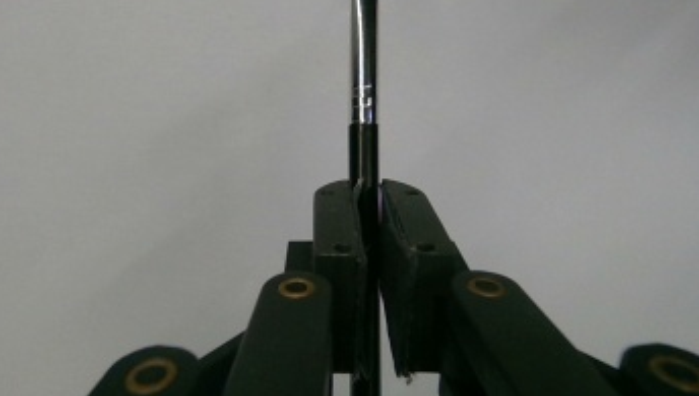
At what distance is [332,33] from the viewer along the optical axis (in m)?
0.250

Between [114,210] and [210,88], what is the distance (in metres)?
0.080

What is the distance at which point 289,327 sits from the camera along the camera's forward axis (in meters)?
0.062

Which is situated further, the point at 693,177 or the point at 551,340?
the point at 693,177

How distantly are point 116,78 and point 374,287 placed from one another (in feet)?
0.707

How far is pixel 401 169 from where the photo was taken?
0.696ft

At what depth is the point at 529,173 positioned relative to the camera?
0.696 ft

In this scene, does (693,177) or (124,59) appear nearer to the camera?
(693,177)

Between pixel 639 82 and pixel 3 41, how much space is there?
357 mm

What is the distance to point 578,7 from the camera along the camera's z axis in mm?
260

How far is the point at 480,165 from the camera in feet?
0.701

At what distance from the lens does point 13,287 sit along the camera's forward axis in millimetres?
185

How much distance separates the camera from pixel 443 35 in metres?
0.249

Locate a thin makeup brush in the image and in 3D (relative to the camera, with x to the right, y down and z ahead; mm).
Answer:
(362, 72), at (3, -26, 91)

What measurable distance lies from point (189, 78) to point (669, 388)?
0.237 metres

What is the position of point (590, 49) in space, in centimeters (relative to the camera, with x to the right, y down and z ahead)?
(13.0, -8.1, 24.6)

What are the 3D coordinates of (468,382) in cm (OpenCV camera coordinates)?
(1.8, 2.9, 7.0)

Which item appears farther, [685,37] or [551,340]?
[685,37]
